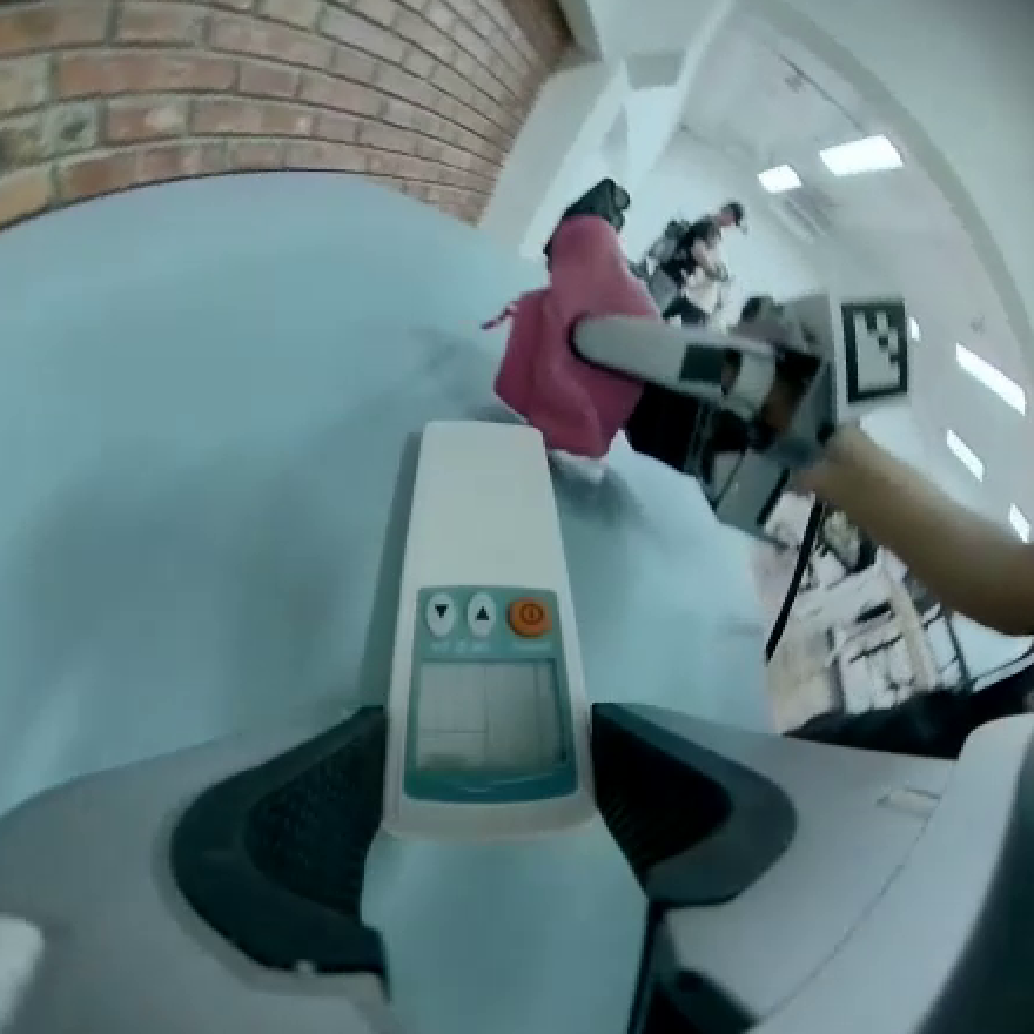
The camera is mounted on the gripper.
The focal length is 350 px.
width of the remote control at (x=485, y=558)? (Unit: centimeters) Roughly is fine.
5 cm
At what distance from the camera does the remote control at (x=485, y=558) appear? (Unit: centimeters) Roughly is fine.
10 cm
